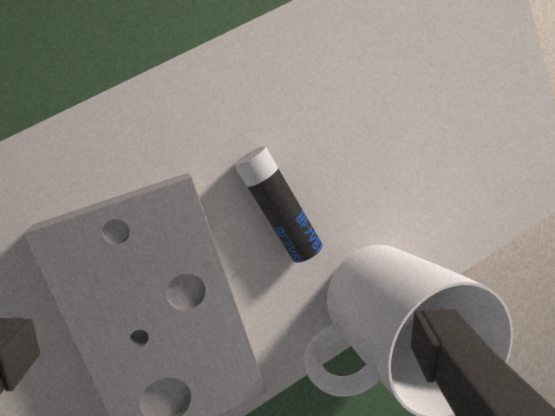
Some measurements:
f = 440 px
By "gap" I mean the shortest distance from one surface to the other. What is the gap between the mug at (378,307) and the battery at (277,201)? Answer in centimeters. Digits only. 2.6
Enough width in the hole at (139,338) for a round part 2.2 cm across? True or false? false
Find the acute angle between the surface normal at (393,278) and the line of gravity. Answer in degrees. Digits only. 88
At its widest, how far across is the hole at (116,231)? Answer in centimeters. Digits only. 1.3
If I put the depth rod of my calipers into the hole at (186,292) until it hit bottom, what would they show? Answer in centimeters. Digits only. 0.5
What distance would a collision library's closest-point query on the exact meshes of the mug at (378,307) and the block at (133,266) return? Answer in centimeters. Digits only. 2.8
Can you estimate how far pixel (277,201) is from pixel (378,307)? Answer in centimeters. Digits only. 7.9
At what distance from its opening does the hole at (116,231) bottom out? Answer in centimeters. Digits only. 0.5
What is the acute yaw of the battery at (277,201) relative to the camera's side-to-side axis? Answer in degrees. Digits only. 59
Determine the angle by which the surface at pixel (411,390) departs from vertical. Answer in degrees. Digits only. 2
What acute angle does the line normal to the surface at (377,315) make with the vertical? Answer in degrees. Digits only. 88
